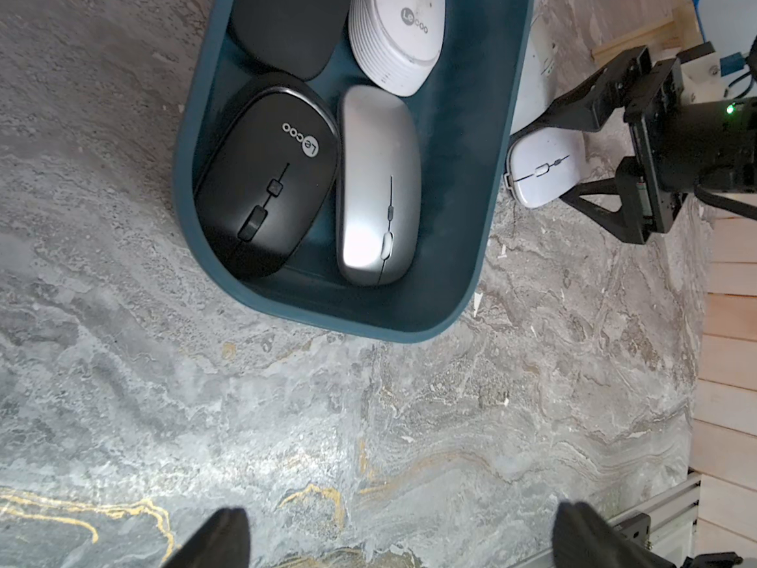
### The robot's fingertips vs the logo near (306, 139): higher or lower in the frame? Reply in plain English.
In the frame, the robot's fingertips appear lower than the logo near (306, 139).

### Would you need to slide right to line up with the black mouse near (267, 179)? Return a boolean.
false

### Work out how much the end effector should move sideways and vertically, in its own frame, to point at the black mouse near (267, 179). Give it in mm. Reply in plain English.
Aligning the claw with the black mouse near (267, 179) in the end effector's frame takes 63 mm to the left and 31 mm up.

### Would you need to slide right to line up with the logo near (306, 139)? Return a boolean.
false

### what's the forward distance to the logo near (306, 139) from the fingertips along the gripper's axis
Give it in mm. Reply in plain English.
Measured along the approach axis, the fingertips are short of the logo near (306, 139) by 154 mm.

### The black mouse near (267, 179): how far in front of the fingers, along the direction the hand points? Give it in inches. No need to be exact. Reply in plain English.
Counting only the direction the gripper points, the black mouse near (267, 179) is ahead of the jaw tips by 5 in.

